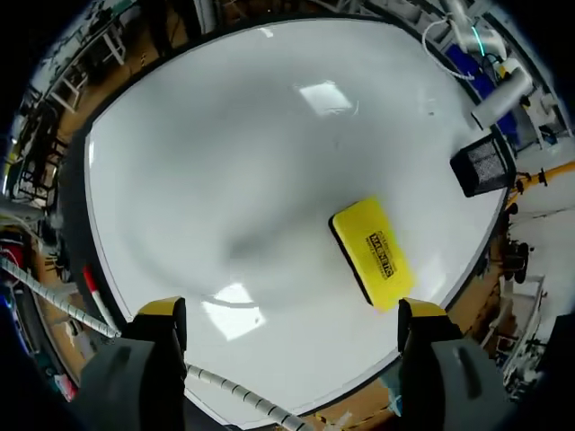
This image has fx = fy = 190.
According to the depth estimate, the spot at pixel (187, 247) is 17.0 centimeters from the camera.
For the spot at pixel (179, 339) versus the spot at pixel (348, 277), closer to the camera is the spot at pixel (179, 339).
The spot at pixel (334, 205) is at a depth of 18.8 centimeters.
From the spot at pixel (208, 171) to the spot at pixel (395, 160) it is 21.8 centimeters.
